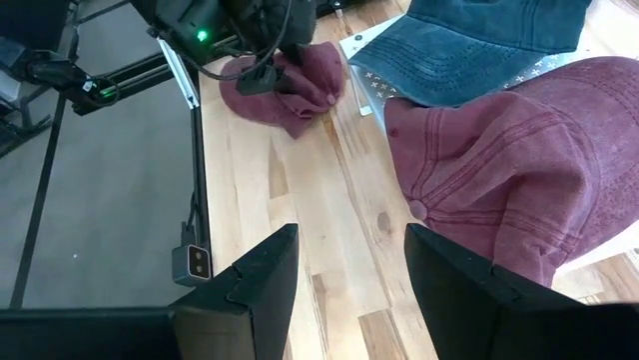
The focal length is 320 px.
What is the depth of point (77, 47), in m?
2.444
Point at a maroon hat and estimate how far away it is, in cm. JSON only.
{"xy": [517, 161], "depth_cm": 21.3}
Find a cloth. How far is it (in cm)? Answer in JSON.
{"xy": [287, 110], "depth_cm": 48.9}
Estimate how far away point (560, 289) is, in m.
0.344
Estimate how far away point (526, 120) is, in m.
0.221
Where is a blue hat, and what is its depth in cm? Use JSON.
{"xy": [460, 44], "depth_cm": 27.8}
